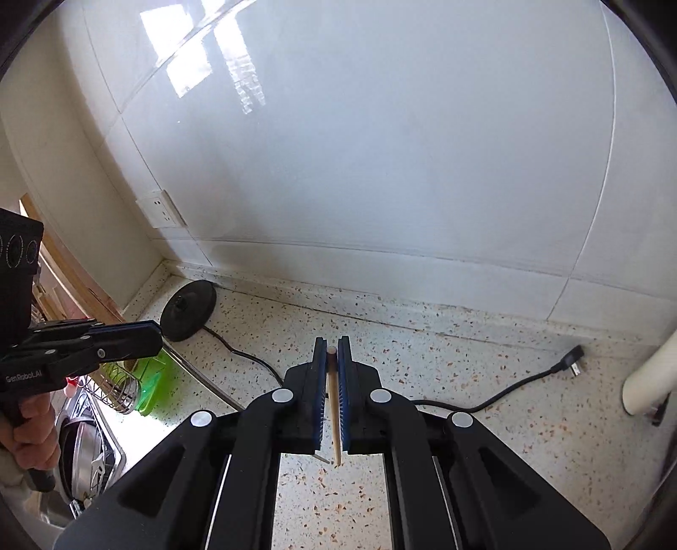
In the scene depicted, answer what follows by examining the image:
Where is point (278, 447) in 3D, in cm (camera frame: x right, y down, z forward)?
(-1.6, 4.7, 6.3)

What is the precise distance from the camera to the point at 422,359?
0.315m

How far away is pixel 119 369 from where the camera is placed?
0.967 feet

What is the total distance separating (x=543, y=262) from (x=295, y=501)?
376 mm

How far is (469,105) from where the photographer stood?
13.5cm

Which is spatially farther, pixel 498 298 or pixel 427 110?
pixel 498 298

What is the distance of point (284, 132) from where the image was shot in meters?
0.211

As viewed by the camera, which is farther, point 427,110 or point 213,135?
point 213,135

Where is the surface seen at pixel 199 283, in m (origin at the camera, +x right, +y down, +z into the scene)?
(-0.300, 0.000, 0.526)

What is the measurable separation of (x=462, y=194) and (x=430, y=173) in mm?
33

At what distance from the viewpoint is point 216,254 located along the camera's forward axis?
452mm

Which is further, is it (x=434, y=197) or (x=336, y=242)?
(x=336, y=242)

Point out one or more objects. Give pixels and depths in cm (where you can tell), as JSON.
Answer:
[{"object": "white pipe", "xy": [650, 376]}, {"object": "wooden chopstick", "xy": [334, 406]}, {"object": "speckled counter", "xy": [525, 437], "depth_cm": 20.3}, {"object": "metal utensil", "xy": [198, 374]}, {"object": "sink", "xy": [91, 448]}, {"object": "green drainer", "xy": [148, 380], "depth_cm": 35.0}]

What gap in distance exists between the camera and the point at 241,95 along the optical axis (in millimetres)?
189

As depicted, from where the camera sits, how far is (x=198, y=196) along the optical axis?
0.338 meters

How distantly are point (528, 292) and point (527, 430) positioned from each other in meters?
0.164

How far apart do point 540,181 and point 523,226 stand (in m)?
0.046

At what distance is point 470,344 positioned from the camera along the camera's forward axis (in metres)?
0.308
